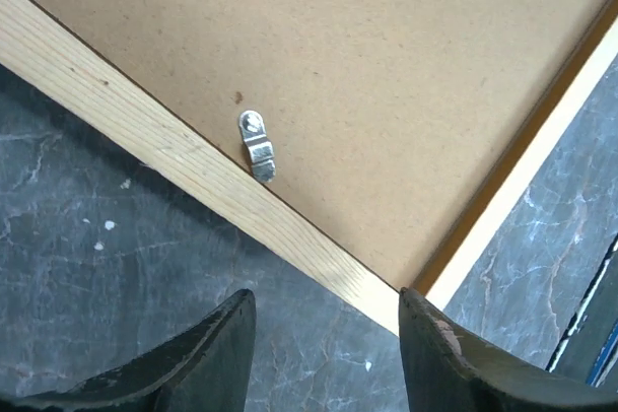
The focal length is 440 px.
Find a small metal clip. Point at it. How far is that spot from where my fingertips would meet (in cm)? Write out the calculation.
Where the fingertips would meet: pixel (324, 298), depth ≈ 14.9 cm
Small metal clip: pixel (253, 133), depth ≈ 13.7 cm
Ahead = object depth - fingertip depth = 13.7 - 14.9 = -1.2 cm
Right of the fingertips ≈ -2.2 cm
Down from the fingertips ≈ -5.3 cm
Total distance = sqrt(ahead^2 + right^2 + down^2) = sqrt((-1.2)^2 + (-2.2)^2 + (-5.3)^2) = 5.9 cm
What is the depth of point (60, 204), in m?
0.13
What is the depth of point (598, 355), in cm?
33.5
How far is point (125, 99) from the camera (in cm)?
10.9
